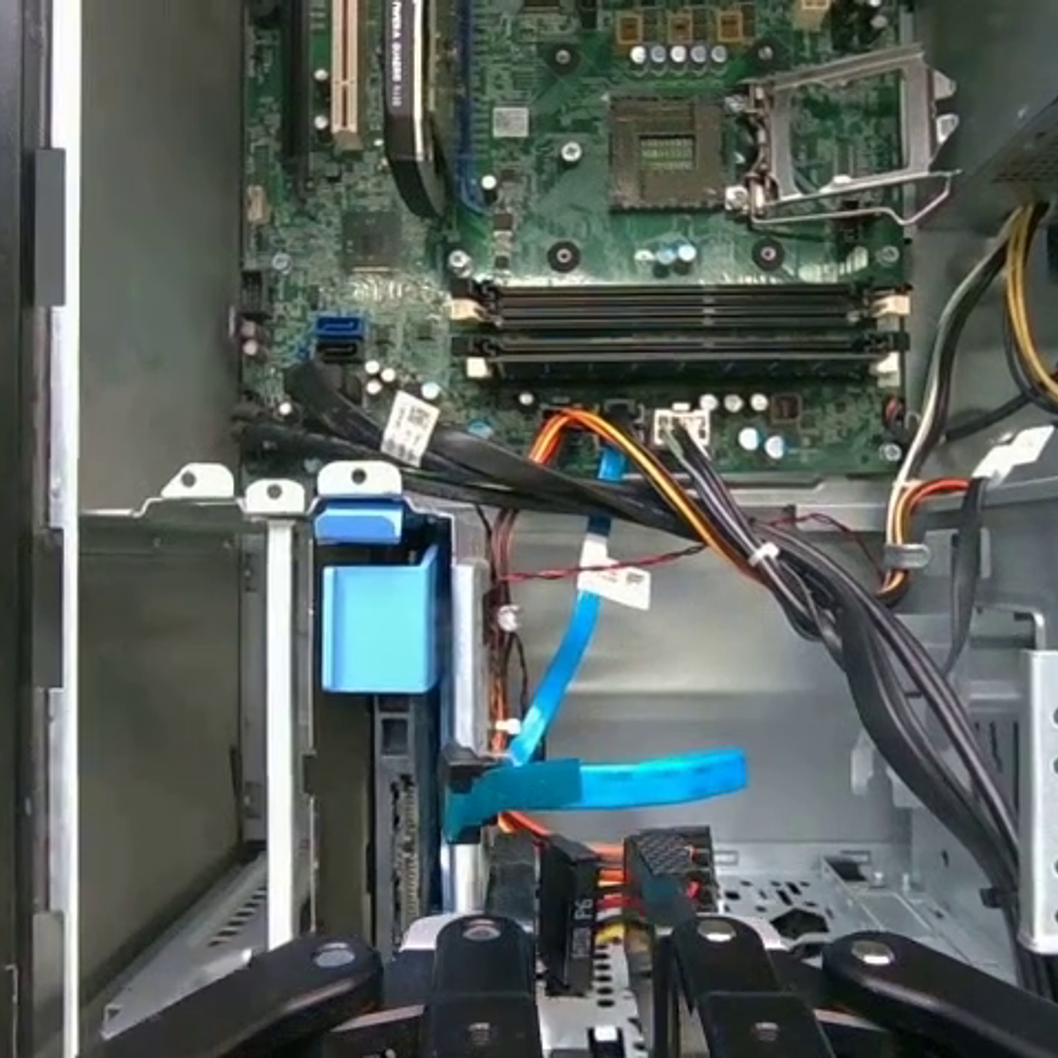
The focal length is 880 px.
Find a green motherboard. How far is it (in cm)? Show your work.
Position in the image: (594, 142)
Edges: (245, 239), (904, 239)
Apparent size = 904 - 245 = 659 px
Real size ≈ 24.3 cm
Depth = focal length * real size / apparent size = 880 * 24.3 / 659 = 32.4 cm
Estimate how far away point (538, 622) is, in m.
0.335
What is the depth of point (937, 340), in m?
0.313
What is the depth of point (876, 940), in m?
0.111
